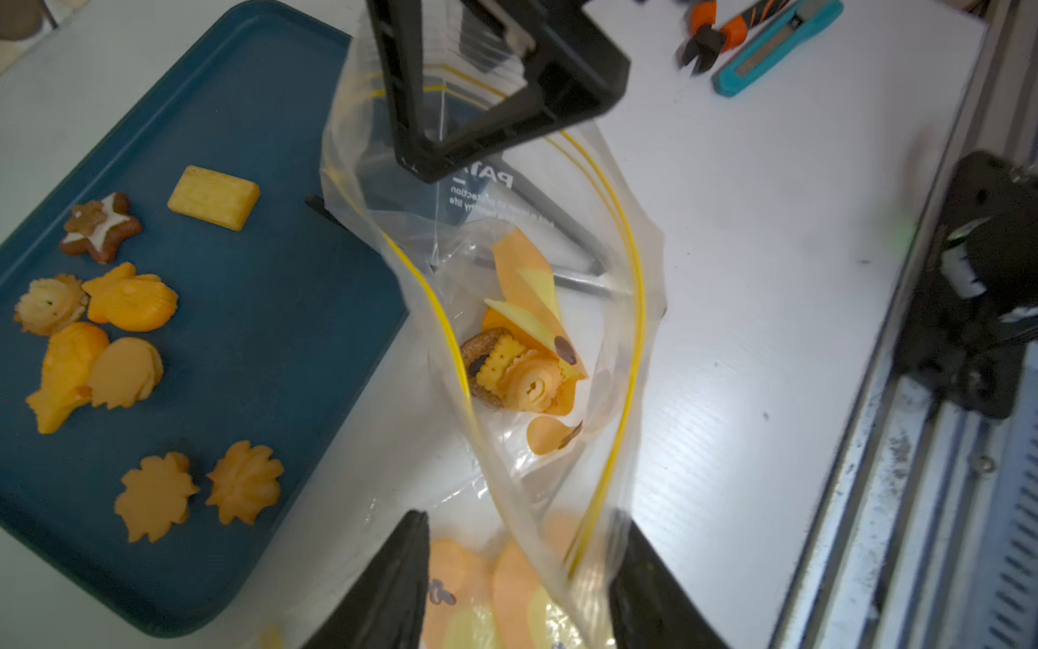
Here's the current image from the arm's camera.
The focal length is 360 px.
Relative to the camera, what is the 3D location of the square yellow cracker? Give three values in mm along the axes x right, y down, z forward.
-215, -83, 256
